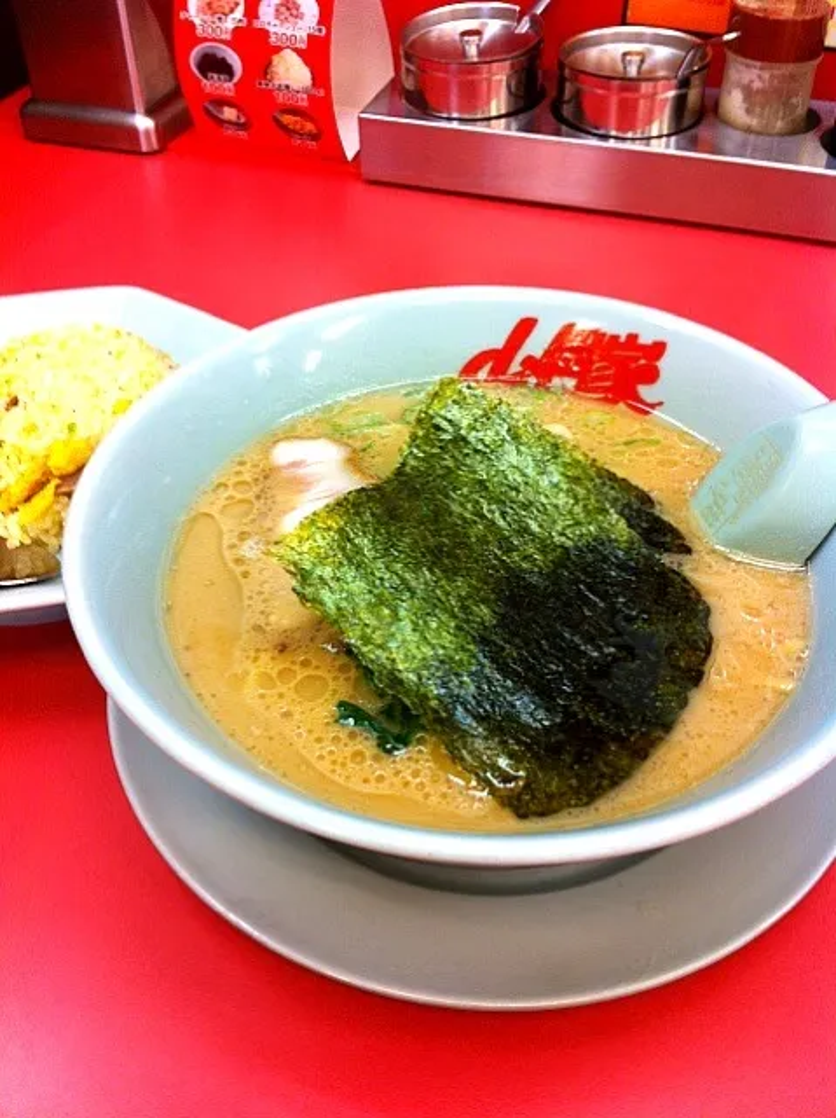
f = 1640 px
Before I pick it up, is the second stainless pot at [630, 82] wider than 100 millimetres? Answer yes or no. no
How much distance lies between the metal lid on jar at [632, 53] and the second stainless pot at [630, 82], point to point? A rough figure will do. Straight line: 65 millimetres.
Longest visible extent of the metal lid on jar at [632, 53]? A rough figure will do. About 83 millimetres.
